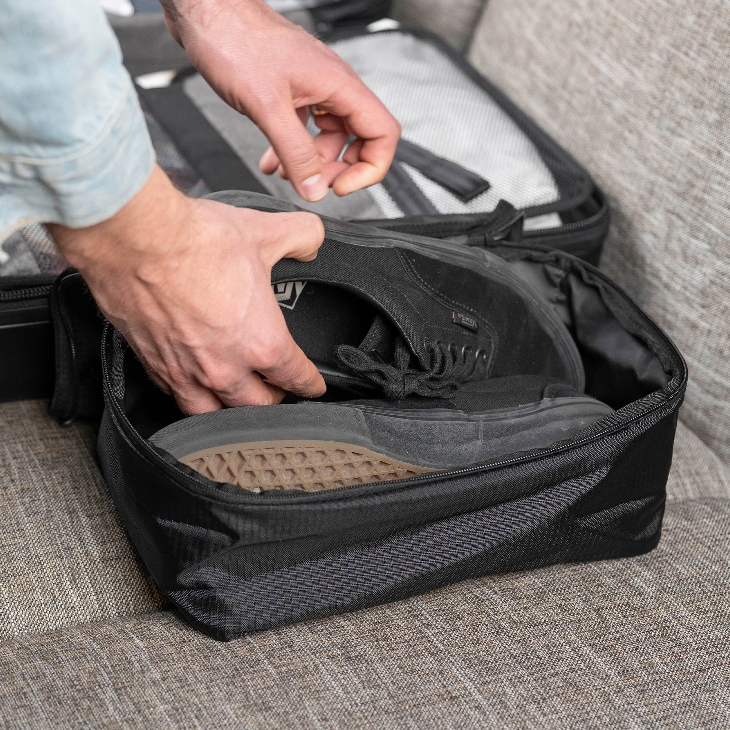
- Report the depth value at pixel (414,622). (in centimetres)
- Roughly 68.4 cm from the viewpoint.
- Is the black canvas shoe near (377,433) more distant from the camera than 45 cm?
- Yes
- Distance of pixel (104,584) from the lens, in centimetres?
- 70.8 cm from the camera.
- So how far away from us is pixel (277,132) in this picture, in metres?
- That's 0.745 m.
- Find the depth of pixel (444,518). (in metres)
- Close to 0.685 m.
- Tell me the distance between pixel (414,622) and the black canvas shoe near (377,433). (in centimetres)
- About 11.7 cm, straight-line.
